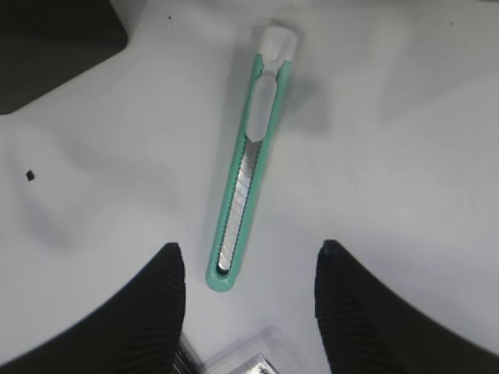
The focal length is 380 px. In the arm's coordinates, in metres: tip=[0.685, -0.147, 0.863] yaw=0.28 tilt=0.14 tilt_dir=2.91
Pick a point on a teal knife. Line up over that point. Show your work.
Teal knife: pixel (248, 164)
Going straight down, the gripper lands at: (260, 180)
Gap right in the image ~ -0.005 m
Gap up in the image ~ 0.008 m
Image right, in the arm's axes = (cos(yaw), sin(yaw)) = (cos(0.28), sin(0.28)) = (0.961, 0.276)
Image up, in the arm's axes = (-sin(yaw), cos(yaw)) = (-0.276, 0.961)
Move = gap right * image right + gap up * image up = -0.005 * (0.961, 0.276) + 0.008 * (-0.276, 0.961) = (-0.007, 0.006) m
Target = tip + move = (0.685, -0.147) + (-0.007, 0.006) = (0.678, -0.141) m
Distance to move = sqrt((-0.007)**2 + 0.006**2) = 0.009 m
Lined up before moving (within 0.02 m)? 0.009 < 0.02, so yes
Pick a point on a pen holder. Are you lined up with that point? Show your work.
Pen holder: pixel (55, 46)
Going straight down, the gripper lands at: (260, 180)
Gap right in the image ~ -0.068 m
Gap up in the image ~ 0.060 m
Image right, in the arm's axes = (cos(yaw), sin(yaw)) = (cos(0.28), sin(0.28)) = (0.961, 0.276)
Image up, in the arm's axes = (-sin(yaw), cos(yaw)) = (-0.276, 0.961)
Move = gap right * image right + gap up * image up = -0.068 * (0.961, 0.276) + 0.060 * (-0.276, 0.961) = (-0.082, 0.039) m
Target = tip + move = (0.685, -0.147) + (-0.082, 0.039) = (0.603, -0.108) m
Distance to move = sqrt((-0.082)**2 + 0.039**2) = 0.091 m
Lined up (within 0.02 m)? 0.091 >= 0.02, so no
